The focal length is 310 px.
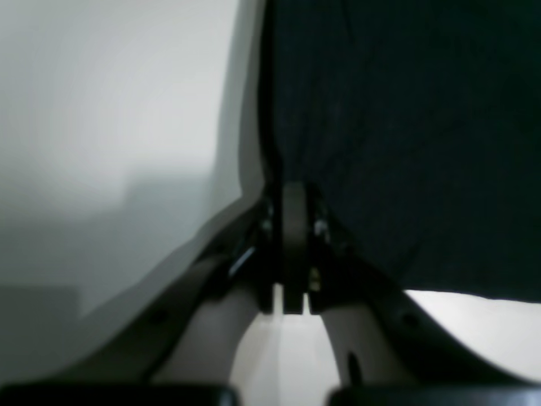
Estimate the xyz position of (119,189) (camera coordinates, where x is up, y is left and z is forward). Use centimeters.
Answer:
(0.5, 5.5, 11.5)

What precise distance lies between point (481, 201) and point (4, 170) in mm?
192

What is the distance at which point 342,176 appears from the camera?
12.6cm

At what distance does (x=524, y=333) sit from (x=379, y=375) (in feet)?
0.444

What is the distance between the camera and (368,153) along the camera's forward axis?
0.129 m

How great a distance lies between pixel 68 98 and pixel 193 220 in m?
0.063

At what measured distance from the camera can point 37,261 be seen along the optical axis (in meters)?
0.109

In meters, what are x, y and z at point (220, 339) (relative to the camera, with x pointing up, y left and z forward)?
(-0.034, 0.013, 0.077)

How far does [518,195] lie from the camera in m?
0.140

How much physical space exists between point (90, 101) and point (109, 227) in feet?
0.154

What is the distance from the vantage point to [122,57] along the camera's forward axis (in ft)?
0.389

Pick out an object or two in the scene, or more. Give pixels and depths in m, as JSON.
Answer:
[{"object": "fabric", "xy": [455, 141], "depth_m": 0.137}]

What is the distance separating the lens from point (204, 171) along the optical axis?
0.121 m

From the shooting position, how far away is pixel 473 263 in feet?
0.434

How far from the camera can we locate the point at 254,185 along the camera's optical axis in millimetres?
124
